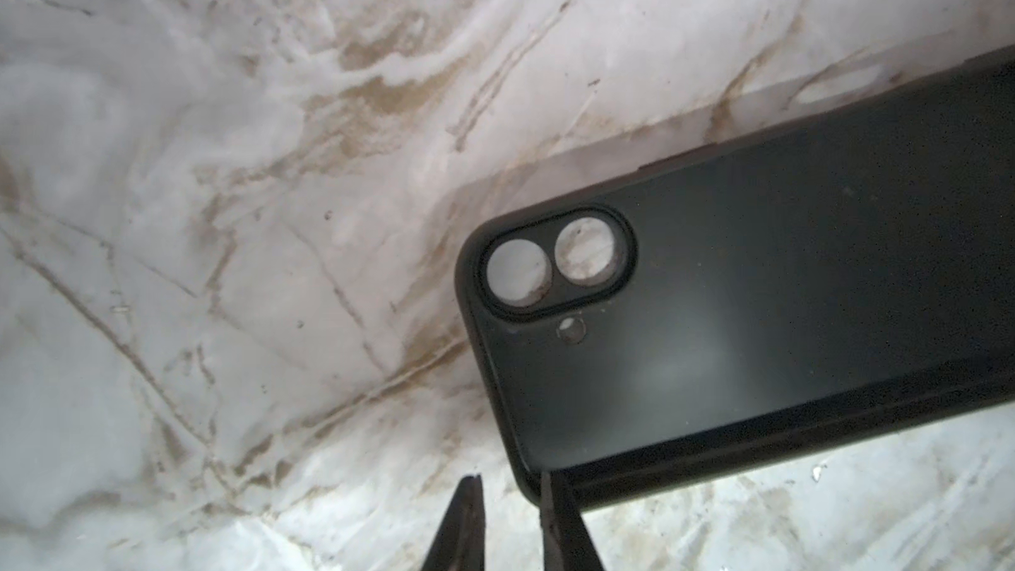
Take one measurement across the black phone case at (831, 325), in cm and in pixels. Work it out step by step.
True span ≈ 7.6 cm
Edge pixels: (779, 126), (861, 436)
Span in pixels = √((861 - 779)² + (436 - 126)²) = 321 px
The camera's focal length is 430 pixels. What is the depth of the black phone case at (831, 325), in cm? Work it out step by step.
Distance = focal length × true span / span in pixels = 430 × 7.6 / 321 = 10.2 cm
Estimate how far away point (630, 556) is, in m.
0.121
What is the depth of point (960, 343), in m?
0.104
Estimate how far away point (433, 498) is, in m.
0.121
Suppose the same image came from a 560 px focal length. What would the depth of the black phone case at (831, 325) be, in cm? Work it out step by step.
Distance = focal length × true span / span in pixels = 560 × 7.6 / 321 = 13.3 cm
